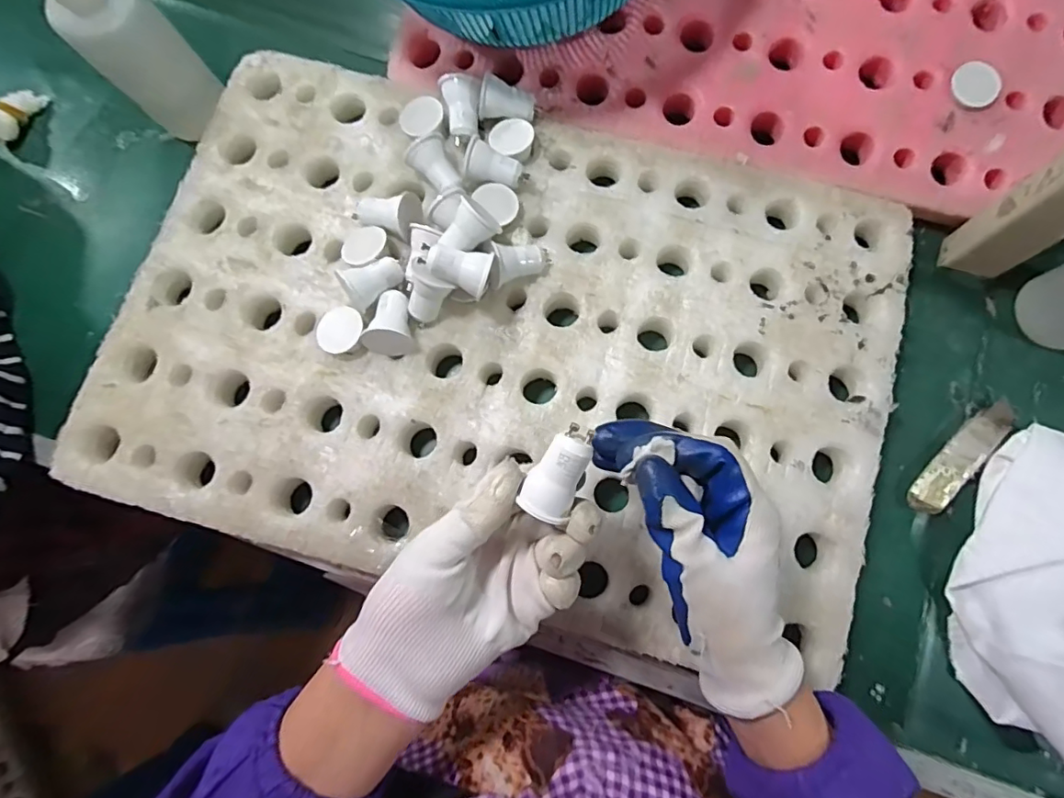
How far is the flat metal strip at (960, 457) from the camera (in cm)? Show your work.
Opposite edges: (1009, 405), (914, 510)
Actual span: about 10.7 cm
Span in pixels = sqrt((1009 - 914)^2 + (510 - 405)^2) = 142 px
Focal length: about 540 px
Distance = focal length * actual span / span in pixels = 540 * 10.7 / 142 = 40.7 cm
